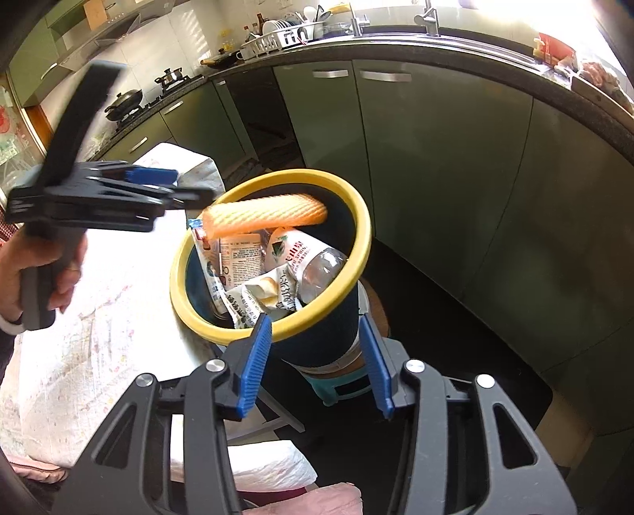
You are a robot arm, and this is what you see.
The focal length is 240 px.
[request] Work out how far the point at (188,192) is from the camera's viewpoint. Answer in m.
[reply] 0.144 m
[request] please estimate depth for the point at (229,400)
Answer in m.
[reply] 0.064 m
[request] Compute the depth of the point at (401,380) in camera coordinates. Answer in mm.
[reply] 73 mm
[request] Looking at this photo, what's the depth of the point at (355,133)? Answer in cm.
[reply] 61.1 cm
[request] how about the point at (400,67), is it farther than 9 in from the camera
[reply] Yes
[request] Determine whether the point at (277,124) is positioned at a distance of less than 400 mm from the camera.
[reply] No
